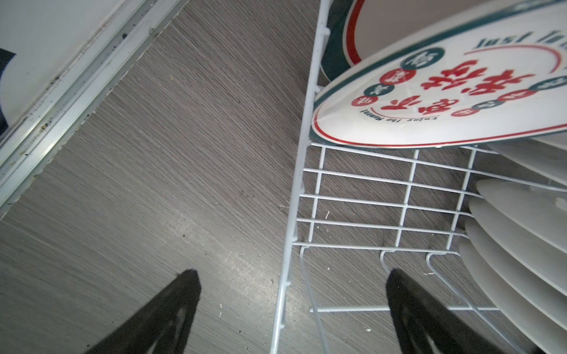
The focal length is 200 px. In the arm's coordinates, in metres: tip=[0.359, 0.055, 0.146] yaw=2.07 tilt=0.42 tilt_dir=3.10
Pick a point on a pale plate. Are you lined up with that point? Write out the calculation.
Pale plate: pixel (500, 227)
Going straight down, the gripper lands at: (263, 205)
Gap right in the image ≈ 0.236 m
Gap up in the image ≈ -0.019 m
Image right, in the arm's axes = (cos(yaw), sin(yaw)) = (cos(2.07), sin(2.07)) = (-0.479, 0.878)
Image up, in the arm's axes = (-sin(yaw), cos(yaw)) = (-0.878, -0.479)
Move = gap right × image right + gap up × image up = 0.236 × (-0.479, 0.878) + (-0.019) × (-0.878, -0.479) = (-0.096, 0.216) m
New position = tip + move = (0.359, 0.055) + (-0.096, 0.216) = (0.263, 0.271) m
Length of the move = √((-0.096)² + 0.216²) = 0.236 m
Lined up (within 0.02 m)? 0.236 ≥ 0.02, so no
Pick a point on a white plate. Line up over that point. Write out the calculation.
White plate: pixel (516, 311)
Going straight down, the gripper lands at: (263, 205)
Gap right in the image ≈ 0.219 m
Gap up in the image ≈ -0.082 m
Image right, in the arm's axes = (cos(yaw), sin(yaw)) = (cos(2.07), sin(2.07)) = (-0.479, 0.878)
Image up, in the arm's axes = (-sin(yaw), cos(yaw)) = (-0.878, -0.479)
Move = gap right × image right + gap up × image up = 0.219 × (-0.479, 0.878) + (-0.082) × (-0.878, -0.479) = (-0.033, 0.232) m
New position = tip + move = (0.359, 0.055) + (-0.033, 0.232) = (0.326, 0.287) m
Length of the move = √((-0.033)² + 0.232²) = 0.234 m
Lined up before moving (within 0.02 m)? 0.234 ≥ 0.02, so no
